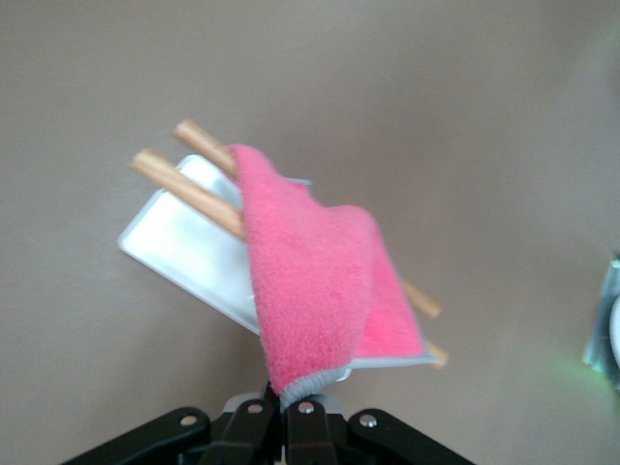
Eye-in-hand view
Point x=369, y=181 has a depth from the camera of 421 millimetres.
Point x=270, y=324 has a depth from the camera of 145 millimetres.
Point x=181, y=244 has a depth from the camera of 327 millimetres.
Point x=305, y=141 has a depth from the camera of 399 millimetres.
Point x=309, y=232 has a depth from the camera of 180 millimetres.
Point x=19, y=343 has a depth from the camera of 273 millimetres.
